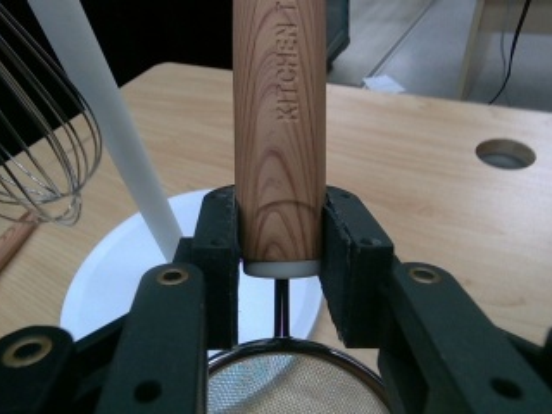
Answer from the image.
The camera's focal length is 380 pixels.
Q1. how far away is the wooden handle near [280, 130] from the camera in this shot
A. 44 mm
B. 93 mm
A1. B

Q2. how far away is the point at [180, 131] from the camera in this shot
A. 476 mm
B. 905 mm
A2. A

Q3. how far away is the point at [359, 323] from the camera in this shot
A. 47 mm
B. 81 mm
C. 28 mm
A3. B

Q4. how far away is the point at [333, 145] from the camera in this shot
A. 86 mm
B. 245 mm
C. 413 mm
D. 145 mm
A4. C

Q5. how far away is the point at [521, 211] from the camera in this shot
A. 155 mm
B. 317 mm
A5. B

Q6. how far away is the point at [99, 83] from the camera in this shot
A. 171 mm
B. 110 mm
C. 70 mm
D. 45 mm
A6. A

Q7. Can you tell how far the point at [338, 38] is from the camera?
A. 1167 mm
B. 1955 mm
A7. B

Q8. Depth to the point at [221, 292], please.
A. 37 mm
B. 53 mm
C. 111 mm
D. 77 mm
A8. D

